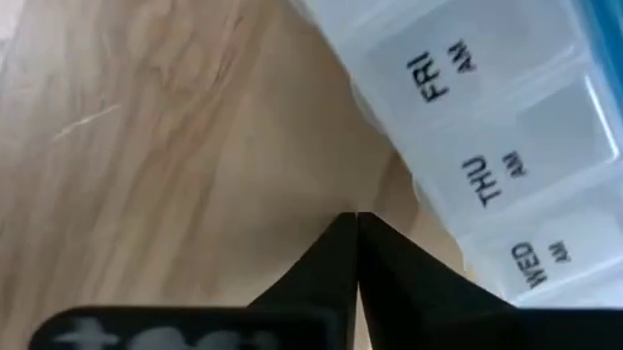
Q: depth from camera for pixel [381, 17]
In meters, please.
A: 0.081 m
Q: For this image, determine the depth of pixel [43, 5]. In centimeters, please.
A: 7.9 cm
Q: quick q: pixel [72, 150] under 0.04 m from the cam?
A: nope
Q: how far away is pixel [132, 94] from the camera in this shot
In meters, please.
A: 0.087 m
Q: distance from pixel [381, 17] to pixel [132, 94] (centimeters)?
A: 5.6 cm
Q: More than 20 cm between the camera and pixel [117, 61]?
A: nope
